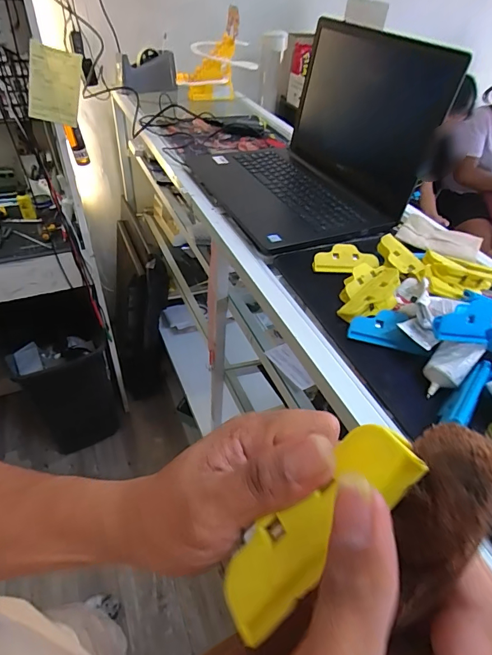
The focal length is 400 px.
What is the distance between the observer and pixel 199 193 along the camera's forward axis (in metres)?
0.766

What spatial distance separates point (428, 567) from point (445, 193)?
2.075 meters

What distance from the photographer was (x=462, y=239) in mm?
654

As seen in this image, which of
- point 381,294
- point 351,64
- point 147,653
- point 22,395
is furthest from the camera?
point 22,395

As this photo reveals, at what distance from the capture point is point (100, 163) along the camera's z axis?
55.54 inches

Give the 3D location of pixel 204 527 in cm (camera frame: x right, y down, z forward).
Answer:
(-1.8, 8.7, 17.2)

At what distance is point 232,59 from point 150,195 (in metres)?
0.545

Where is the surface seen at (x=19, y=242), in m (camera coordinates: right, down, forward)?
(-0.625, -0.234, 1.090)

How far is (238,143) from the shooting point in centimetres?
93.6

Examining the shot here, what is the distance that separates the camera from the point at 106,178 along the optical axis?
145.4 cm

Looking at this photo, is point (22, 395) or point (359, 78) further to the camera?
point (22, 395)

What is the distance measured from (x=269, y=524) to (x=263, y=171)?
0.750m

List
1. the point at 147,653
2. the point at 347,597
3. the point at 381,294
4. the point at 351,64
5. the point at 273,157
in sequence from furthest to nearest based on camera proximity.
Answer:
the point at 147,653 > the point at 273,157 > the point at 351,64 > the point at 381,294 > the point at 347,597

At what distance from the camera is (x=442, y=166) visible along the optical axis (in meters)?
1.776

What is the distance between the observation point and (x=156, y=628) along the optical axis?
108.3 centimetres

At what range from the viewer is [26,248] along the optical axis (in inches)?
41.84

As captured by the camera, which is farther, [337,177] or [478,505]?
[337,177]

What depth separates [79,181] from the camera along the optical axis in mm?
1454

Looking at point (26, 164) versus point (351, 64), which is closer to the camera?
point (351, 64)

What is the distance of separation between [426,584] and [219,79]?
1.332 meters

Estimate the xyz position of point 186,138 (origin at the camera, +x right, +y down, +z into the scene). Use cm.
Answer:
(-14.3, -45.8, 95.9)

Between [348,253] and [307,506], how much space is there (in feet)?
1.585

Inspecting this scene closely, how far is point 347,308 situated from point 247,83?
3.478ft
